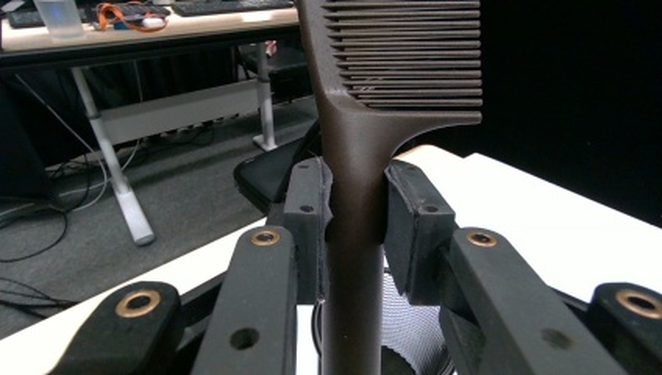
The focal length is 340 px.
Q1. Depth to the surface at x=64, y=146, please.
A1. 58.2in

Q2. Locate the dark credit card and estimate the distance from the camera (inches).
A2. no dark credit card in view

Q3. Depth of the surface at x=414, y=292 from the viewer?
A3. 3.2in

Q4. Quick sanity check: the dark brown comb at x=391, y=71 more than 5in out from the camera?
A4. no

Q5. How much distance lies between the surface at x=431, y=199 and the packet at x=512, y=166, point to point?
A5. no packet in this image

